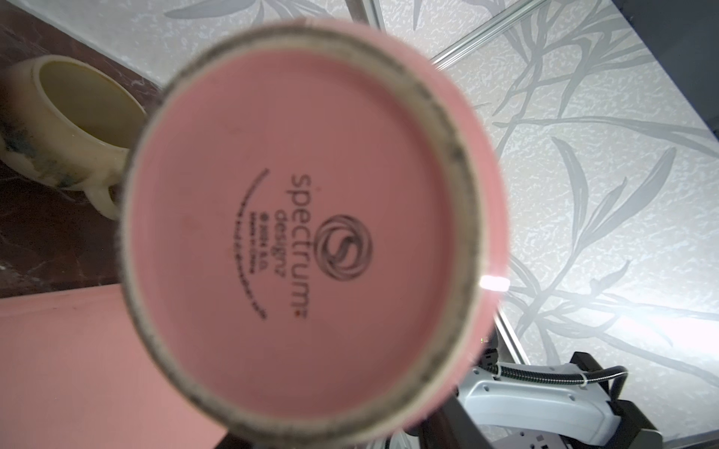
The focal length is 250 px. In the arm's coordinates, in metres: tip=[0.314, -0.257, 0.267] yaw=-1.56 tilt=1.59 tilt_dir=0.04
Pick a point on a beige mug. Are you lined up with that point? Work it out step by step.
Beige mug: pixel (71, 131)
Spot straight below the gripper: below the image
Offset right in the image ~ -0.174 m
Offset up in the image ~ 0.146 m
Image right, in the arm's axes = (cos(yaw), sin(yaw)) = (cos(-1.56), sin(-1.56)) = (0.011, -1.000)
Image up, in the arm's axes = (-sin(yaw), cos(yaw)) = (1.000, 0.011)
Move = offset right * image right + offset up * image up = -0.174 * (0.011, -1.000) + 0.146 * (1.000, 0.011) = (0.144, 0.176) m
Goal = tip + move = (0.314, -0.257) + (0.144, 0.176) = (0.458, -0.081) m
Distance to move = sqrt(0.144**2 + 0.176**2) = 0.227 m
Lined up (within 0.02 m)? 0.227 >= 0.02, so no
